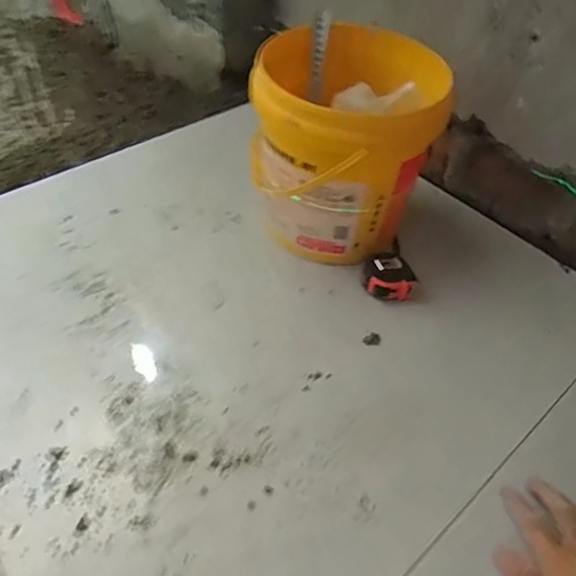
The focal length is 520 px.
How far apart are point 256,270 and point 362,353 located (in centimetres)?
18.1

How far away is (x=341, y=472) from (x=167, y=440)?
189 millimetres

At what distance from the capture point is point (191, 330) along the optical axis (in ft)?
2.138

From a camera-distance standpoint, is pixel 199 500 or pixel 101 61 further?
pixel 101 61

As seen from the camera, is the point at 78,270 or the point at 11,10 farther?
the point at 11,10

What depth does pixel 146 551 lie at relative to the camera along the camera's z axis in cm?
48.7

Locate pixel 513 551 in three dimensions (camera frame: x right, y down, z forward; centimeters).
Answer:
(21.4, 25.0, 49.6)

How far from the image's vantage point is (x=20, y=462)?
53.2cm

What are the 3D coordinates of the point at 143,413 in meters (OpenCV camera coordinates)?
(-0.160, 0.140, 0.579)

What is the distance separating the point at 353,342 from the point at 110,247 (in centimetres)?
37.1

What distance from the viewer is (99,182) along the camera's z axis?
2.647ft

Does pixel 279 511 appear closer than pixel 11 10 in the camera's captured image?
Yes

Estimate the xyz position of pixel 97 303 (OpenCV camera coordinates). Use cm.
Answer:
(-24.7, 2.0, 67.6)

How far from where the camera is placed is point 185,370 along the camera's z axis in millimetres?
619

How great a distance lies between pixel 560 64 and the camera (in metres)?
0.657

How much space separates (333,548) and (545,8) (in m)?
0.658

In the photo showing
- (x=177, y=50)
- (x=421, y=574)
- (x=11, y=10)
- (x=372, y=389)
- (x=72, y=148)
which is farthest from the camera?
(x=11, y=10)

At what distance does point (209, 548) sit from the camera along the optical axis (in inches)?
19.48

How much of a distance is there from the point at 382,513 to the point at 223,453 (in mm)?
176

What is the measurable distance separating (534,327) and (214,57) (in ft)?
2.470

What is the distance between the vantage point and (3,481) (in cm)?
51.6

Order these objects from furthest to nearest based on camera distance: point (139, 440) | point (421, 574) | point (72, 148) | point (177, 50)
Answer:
point (177, 50), point (72, 148), point (139, 440), point (421, 574)

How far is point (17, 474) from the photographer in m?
0.523
